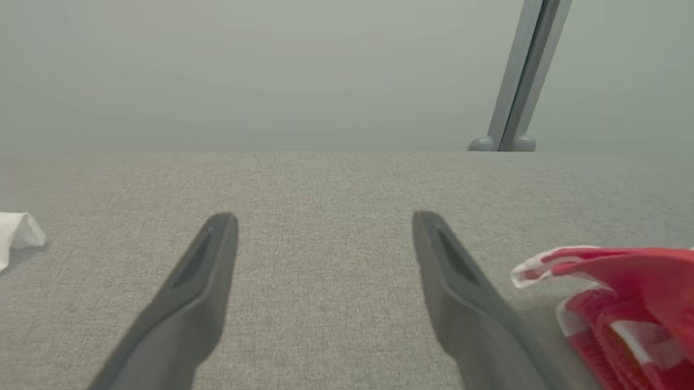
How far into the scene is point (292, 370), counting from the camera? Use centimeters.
~20.3 centimeters

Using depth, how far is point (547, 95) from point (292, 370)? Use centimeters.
~65.5 centimeters

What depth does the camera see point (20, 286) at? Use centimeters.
~23.5 centimeters

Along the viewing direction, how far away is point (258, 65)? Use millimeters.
~612 millimeters

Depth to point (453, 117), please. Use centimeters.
~69.9 centimeters

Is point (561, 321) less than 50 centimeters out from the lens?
yep

